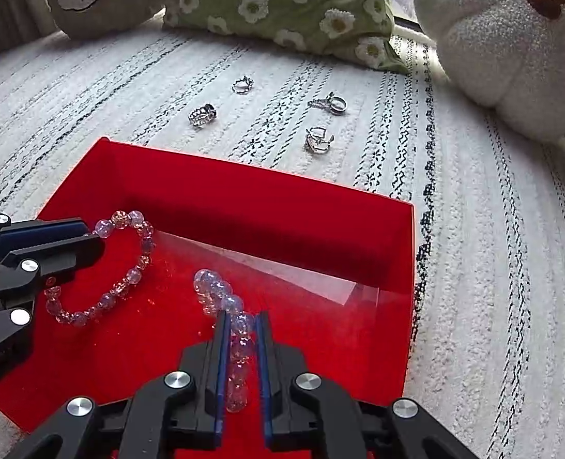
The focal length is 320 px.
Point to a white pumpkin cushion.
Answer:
(511,28)

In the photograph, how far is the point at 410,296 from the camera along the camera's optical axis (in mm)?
139

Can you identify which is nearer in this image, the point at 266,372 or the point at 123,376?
the point at 266,372

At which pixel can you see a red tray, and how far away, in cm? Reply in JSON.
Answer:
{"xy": [377, 265], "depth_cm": 20.0}

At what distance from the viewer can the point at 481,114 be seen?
1.148 ft

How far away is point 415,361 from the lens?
17.1cm

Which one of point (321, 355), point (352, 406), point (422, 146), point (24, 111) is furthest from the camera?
point (24, 111)

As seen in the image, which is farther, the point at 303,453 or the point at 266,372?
the point at 303,453

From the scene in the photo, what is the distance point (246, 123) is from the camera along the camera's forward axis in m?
0.29

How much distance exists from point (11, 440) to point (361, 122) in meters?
0.40

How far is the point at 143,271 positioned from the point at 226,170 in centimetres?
8.4

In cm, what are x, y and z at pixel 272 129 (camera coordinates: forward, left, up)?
(28.4, 0.8, 9.2)

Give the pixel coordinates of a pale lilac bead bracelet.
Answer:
(224, 301)

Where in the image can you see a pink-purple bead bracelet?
(126, 278)

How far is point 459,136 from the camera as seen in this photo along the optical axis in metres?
0.31

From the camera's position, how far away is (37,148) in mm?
263

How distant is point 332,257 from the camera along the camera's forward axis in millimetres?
204

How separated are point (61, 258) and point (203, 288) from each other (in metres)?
0.07

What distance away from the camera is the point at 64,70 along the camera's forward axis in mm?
379

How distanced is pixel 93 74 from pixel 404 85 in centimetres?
43.1

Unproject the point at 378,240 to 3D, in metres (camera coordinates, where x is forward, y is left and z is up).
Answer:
(0.192, -0.060, -0.007)
